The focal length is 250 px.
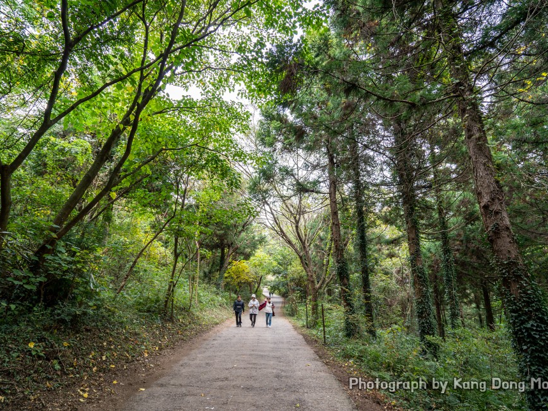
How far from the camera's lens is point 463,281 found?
16.2m

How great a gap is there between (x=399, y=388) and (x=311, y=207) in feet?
39.8

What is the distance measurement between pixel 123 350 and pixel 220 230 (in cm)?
1387

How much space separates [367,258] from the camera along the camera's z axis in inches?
427

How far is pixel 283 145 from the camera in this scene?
12.5 metres

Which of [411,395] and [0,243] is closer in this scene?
[0,243]

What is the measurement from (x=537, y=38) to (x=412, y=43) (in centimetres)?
278

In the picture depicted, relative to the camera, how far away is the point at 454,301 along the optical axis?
12.9 meters

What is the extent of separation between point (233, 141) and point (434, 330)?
9.08m

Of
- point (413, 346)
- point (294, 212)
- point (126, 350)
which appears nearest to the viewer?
point (126, 350)

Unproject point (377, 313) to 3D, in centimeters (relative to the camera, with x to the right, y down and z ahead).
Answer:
(689, 712, 1674)

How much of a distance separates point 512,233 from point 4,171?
872 cm

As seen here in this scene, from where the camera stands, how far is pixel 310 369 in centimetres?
597

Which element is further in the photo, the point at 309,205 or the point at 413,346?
the point at 309,205

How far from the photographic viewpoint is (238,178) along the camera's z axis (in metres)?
7.63

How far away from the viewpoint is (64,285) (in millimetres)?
5396

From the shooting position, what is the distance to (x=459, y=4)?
17.6ft

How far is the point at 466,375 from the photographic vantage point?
5.11 meters

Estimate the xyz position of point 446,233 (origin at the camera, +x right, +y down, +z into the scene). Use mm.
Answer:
(8359, 1339, 12209)

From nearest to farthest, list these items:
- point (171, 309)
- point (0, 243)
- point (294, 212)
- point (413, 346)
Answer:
1. point (0, 243)
2. point (413, 346)
3. point (171, 309)
4. point (294, 212)

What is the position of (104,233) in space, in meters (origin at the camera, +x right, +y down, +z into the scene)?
(-4.19, 0.70, 6.25)

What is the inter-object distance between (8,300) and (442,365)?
29.6ft

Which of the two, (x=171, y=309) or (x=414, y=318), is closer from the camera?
(x=171, y=309)
